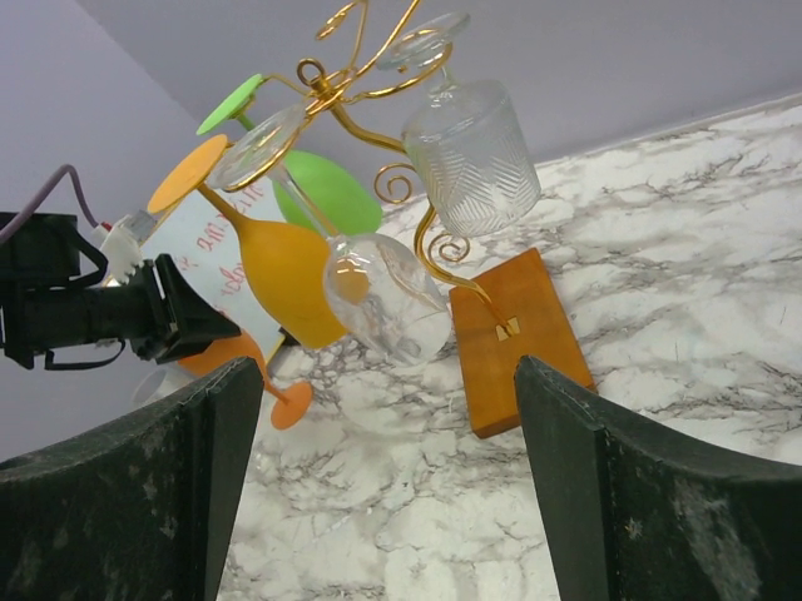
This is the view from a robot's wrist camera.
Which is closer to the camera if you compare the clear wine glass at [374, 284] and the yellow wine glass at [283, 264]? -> clear wine glass
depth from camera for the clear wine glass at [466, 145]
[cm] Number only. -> 27
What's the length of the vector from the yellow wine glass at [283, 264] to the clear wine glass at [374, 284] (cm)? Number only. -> 9
